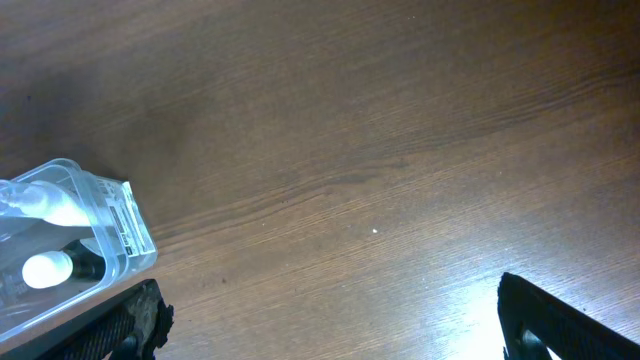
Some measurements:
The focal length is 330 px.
(1) Is the white cap near (47, 268) left or right of the gripper, and by how much? A rough figure will do.
Solution: Looks like 9 in left.
